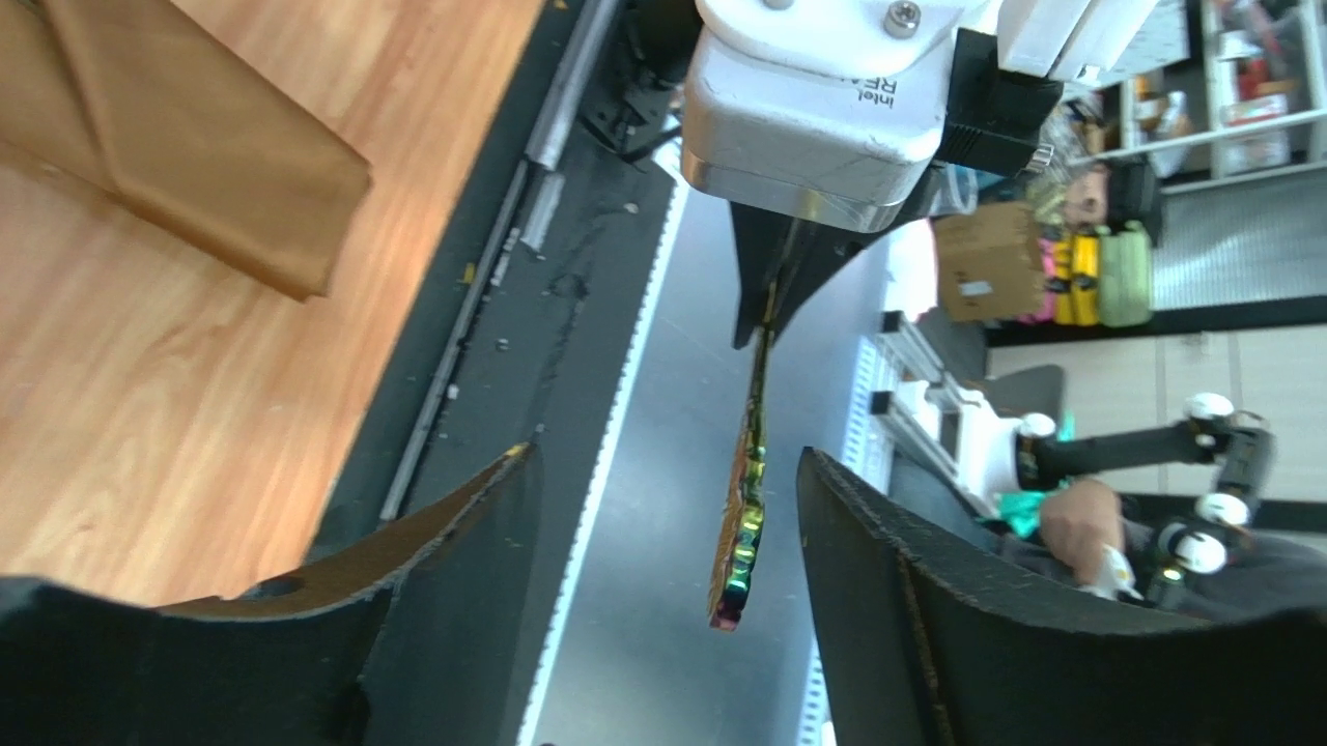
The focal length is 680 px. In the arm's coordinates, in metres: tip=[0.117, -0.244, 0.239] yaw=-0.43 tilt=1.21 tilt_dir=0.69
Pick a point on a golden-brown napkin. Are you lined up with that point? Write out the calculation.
Golden-brown napkin: pixel (203, 155)
Spot straight below the gripper: (278, 460)
Error right in the picture ≈ -0.047 m
Error up in the picture ≈ 0.121 m
Picture right, in the arm's axes = (cos(yaw), sin(yaw)) = (cos(-0.43), sin(-0.43)) = (0.909, -0.417)
Picture up, in the arm's axes = (-sin(yaw), cos(yaw)) = (0.417, 0.909)
Move = error right × picture right + error up × picture up = -0.047 × (0.909, -0.417) + 0.121 × (0.417, 0.909) = (0.008, 0.130) m
Target = tip + move = (0.117, -0.244) + (0.008, 0.130) = (0.125, -0.114) m
Distance to move = √(0.008² + 0.130²) = 0.130 m
Lined up (within 0.02 m)? 0.130 ≥ 0.02, so no
